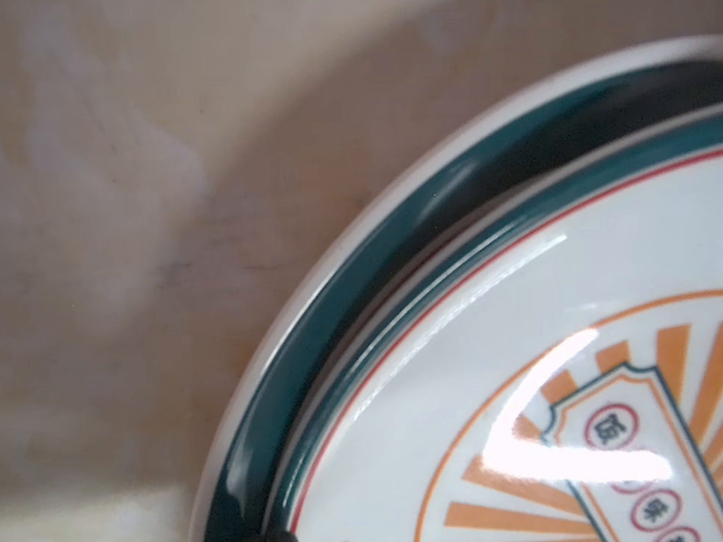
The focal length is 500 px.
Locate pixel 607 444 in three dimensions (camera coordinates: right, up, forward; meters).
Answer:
(0.051, -0.035, 0.120)

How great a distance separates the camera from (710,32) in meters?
0.119

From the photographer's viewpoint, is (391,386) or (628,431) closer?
(391,386)

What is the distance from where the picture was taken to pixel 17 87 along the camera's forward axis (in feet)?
0.215

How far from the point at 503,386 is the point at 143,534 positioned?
0.081 meters

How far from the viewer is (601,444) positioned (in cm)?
11.9

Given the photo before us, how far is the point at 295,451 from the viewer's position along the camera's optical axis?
0.091 meters

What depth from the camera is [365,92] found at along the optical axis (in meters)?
0.090

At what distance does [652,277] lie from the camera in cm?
10.4

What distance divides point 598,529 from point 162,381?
0.345 feet

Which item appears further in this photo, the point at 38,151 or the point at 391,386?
the point at 391,386

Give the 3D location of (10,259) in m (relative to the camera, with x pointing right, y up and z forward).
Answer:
(-0.057, 0.002, 0.071)

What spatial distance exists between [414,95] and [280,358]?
0.050m

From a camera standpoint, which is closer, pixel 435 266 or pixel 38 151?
pixel 38 151

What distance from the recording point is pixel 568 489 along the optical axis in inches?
4.77

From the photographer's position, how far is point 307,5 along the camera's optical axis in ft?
0.266

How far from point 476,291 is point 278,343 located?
0.119 ft

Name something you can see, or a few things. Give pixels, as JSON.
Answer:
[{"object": "black plate", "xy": [389, 232]}]
